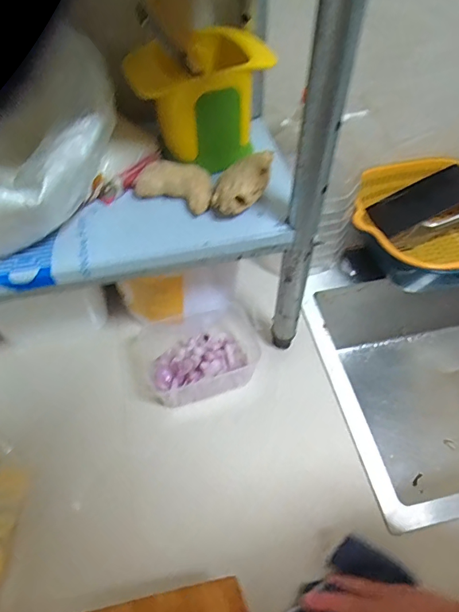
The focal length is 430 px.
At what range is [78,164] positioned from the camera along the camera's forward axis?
0.361m

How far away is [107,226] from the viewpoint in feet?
1.397

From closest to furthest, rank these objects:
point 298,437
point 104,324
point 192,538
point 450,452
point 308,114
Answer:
point 308,114 → point 192,538 → point 298,437 → point 104,324 → point 450,452

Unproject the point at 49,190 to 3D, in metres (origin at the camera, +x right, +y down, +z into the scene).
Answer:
(-0.142, -0.091, 0.341)

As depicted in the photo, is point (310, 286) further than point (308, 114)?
Yes

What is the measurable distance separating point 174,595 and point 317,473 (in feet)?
0.685

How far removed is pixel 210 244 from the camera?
0.412 m

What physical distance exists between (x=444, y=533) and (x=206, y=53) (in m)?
0.562

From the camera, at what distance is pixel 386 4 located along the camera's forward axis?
543mm

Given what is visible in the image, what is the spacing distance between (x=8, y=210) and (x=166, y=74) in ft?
0.622

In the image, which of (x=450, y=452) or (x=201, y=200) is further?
(x=450, y=452)

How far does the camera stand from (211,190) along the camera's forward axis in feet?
1.394

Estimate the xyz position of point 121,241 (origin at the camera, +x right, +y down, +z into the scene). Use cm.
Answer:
(-10.3, -6.1, 41.5)

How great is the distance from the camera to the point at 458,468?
0.692 metres

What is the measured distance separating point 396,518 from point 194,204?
0.400 metres

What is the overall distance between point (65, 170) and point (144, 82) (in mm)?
125

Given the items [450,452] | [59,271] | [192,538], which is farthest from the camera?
[450,452]

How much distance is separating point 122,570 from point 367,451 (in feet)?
0.998

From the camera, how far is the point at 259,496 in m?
0.487

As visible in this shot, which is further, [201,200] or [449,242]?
[449,242]

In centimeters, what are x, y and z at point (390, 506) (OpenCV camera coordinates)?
(17.9, 22.3, 48.1)

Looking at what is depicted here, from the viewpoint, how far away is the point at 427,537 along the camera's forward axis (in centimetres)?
46.1

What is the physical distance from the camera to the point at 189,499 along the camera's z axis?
1.621 ft
